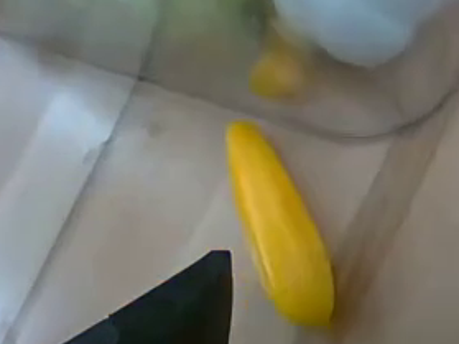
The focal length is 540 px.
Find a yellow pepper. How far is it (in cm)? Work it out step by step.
Pixel: (288, 249)
Edge pixels: (245, 235), (308, 214)
Size in pixels = sqrt((308 - 245)^2 + (235 - 214)^2) = 66 px
True size ≈ 1.8 cm
Depth = focal length * true size / size in pixels = 540 * 1.8 / 66 = 14.7 cm
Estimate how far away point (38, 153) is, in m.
0.20
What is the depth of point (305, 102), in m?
0.16
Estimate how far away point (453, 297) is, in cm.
13.0
